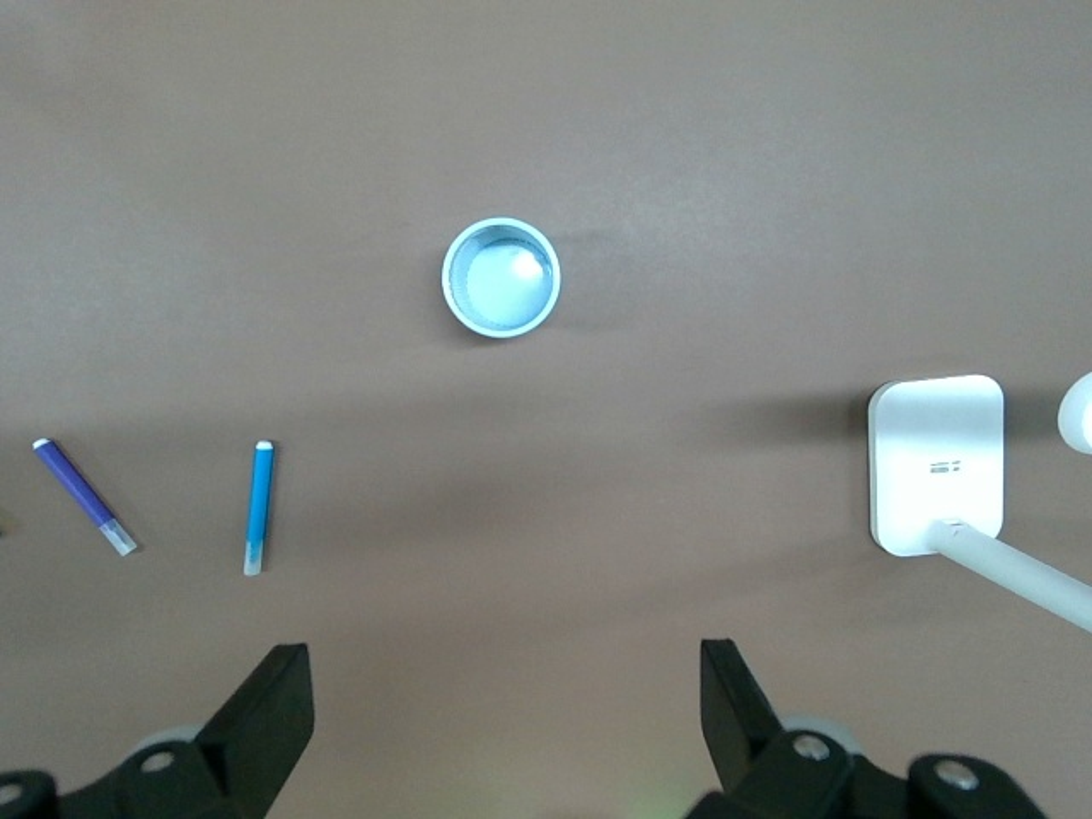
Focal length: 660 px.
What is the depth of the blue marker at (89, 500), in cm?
60.0
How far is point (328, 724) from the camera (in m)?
0.673
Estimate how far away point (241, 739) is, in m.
0.115
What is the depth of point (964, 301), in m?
0.597
